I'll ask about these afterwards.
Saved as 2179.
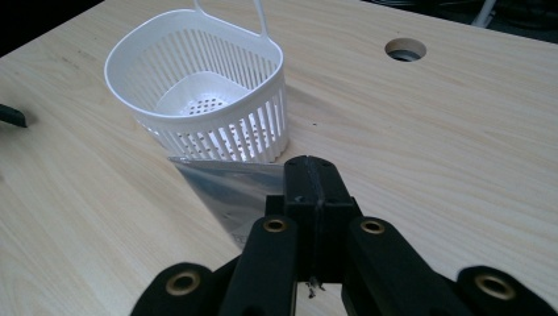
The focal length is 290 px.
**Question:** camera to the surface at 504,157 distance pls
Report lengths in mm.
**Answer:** 259 mm

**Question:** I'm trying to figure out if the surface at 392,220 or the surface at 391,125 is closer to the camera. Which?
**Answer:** the surface at 392,220

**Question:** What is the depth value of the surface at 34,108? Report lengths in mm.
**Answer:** 388 mm

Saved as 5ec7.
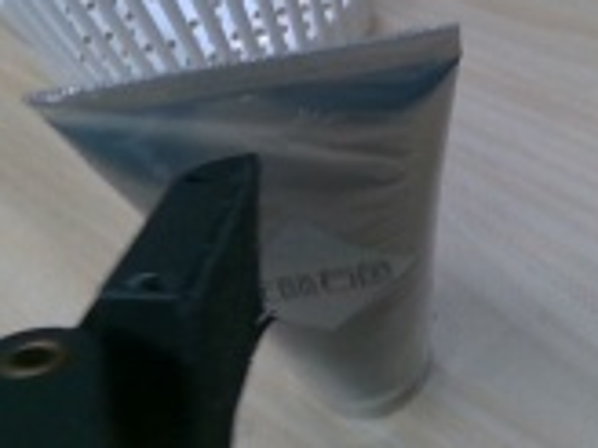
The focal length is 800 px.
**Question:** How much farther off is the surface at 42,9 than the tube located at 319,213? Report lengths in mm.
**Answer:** 89 mm

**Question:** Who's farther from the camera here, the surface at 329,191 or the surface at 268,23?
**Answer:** the surface at 268,23

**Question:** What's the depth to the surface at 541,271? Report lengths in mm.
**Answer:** 236 mm

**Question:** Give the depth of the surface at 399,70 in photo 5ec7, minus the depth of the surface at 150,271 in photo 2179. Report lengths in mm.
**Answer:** -126 mm

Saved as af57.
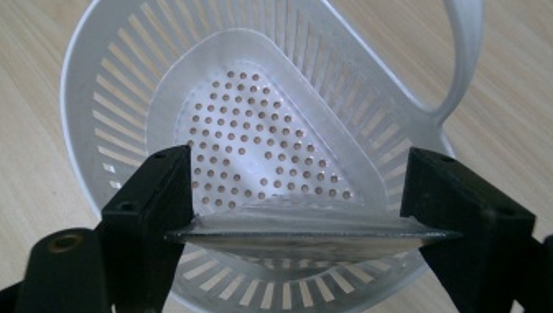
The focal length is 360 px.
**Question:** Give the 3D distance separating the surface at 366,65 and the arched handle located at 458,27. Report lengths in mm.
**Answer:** 52 mm

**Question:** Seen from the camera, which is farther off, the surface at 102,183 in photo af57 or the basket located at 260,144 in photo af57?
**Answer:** the basket located at 260,144 in photo af57

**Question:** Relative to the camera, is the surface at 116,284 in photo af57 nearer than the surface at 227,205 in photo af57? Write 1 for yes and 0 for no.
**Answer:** 1

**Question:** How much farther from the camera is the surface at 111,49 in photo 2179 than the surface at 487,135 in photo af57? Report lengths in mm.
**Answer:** 219 mm

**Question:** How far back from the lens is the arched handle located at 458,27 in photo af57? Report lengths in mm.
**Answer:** 88 mm

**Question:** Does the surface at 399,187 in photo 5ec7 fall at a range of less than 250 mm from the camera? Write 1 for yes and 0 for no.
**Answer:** 1

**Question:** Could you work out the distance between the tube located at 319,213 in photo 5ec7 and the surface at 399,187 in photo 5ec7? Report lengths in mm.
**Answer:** 17 mm

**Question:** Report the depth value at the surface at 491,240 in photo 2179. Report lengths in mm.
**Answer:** 219 mm

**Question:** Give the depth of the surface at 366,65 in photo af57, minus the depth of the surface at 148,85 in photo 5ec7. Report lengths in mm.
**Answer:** 25 mm

